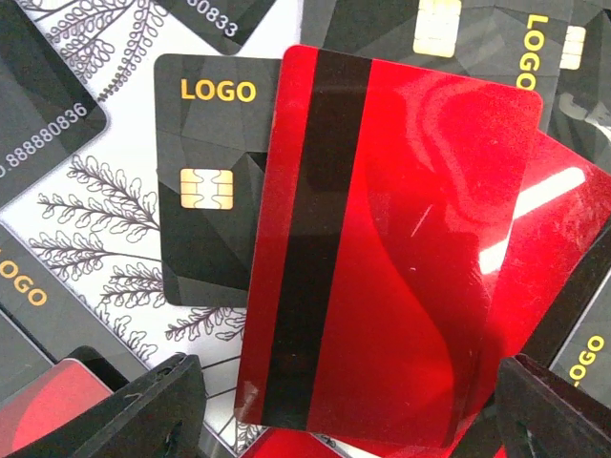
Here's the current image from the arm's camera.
Distance of the red card @ (396,258) from the lens? I need it in millimeters. Looks like 89 mm.
How far into the scene is the spot at pixel (271,355), counting from the camera? I need it in millimeters. Close to 95 mm.
How far does the camera sit from the spot at pixel (534,75)? I need it in millimeters. The camera is 82 mm from the spot at pixel (534,75).
Is distance camera to the spot at pixel (145,261) smaller than 52 mm? Answer yes or no. no
